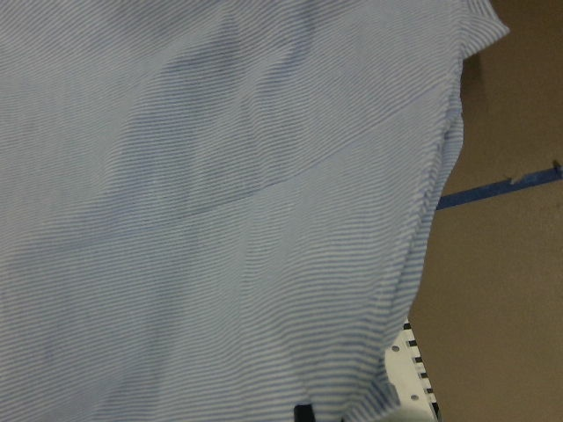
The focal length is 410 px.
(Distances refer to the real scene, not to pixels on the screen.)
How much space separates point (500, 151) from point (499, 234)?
6.3 cm

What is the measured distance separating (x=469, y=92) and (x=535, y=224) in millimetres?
107

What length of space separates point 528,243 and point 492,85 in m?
0.118

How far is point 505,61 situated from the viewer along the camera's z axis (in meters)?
0.254

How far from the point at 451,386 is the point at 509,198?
180 millimetres

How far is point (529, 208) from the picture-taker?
0.285 metres

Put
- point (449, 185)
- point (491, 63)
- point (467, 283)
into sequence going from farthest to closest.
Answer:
point (467, 283) > point (449, 185) > point (491, 63)

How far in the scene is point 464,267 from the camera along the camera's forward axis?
0.314 m

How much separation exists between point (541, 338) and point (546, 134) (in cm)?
16.4

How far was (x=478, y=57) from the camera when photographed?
25.6 centimetres

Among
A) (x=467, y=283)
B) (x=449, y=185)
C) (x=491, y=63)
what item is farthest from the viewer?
(x=467, y=283)

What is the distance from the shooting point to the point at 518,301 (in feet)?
1.029

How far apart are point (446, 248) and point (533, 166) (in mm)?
82

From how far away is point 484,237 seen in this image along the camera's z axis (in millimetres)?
301

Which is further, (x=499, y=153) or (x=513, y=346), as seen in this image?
(x=513, y=346)

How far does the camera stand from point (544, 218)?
0.932 feet

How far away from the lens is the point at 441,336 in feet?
1.129

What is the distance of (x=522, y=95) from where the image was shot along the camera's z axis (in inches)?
10.17

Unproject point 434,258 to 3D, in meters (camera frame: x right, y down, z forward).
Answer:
(0.118, 0.038, 0.317)

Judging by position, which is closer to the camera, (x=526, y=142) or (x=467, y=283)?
(x=526, y=142)

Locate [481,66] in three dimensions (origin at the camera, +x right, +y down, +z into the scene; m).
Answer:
(0.126, -0.091, 0.257)

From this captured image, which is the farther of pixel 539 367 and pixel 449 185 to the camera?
pixel 539 367

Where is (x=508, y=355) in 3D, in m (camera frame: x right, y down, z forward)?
(0.186, 0.120, 0.333)
